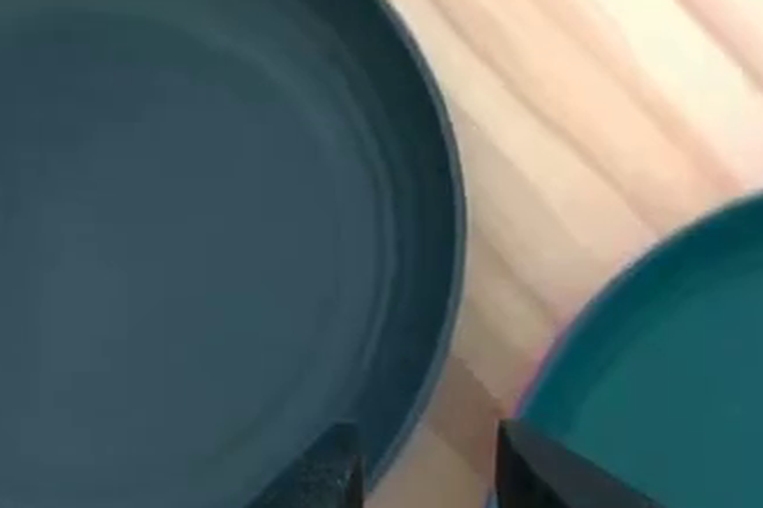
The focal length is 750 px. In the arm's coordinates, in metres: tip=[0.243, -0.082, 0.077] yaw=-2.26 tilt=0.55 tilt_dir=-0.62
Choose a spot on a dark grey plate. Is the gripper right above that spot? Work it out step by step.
Dark grey plate: pixel (49, 248)
Where the gripper would land: (419, 455)
Offset right in the picture: about -0.096 m
Offset up in the picture: about 0.054 m
Picture right, in the arm's axes = (cos(yaw), sin(yaw)) = (cos(-2.26), sin(-2.26)) = (-0.636, -0.772)
Picture up, in the arm's axes = (-sin(yaw), cos(yaw)) = (0.772, -0.636)
Move = offset right * picture right + offset up * picture up = -0.096 * (-0.636, -0.772) + 0.054 * (0.772, -0.636) = (0.103, 0.040) m
Goal = tip + move = (0.243, -0.082) + (0.103, 0.040) = (0.346, -0.042) m
Length of the move = sqrt(0.103^2 + 0.040^2) = 0.110 m
Lined up (within 0.02 m)? 0.110 >= 0.02, so no
